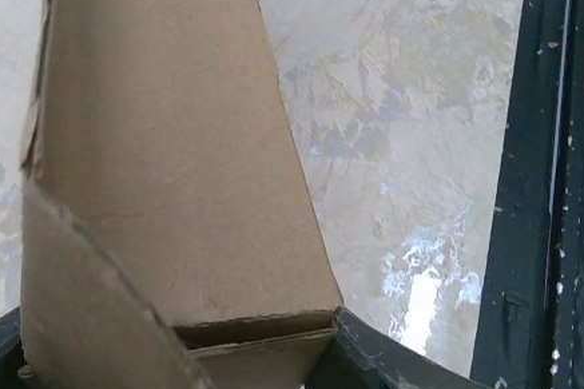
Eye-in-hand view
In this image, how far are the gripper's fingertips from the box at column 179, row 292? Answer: 4.5 cm
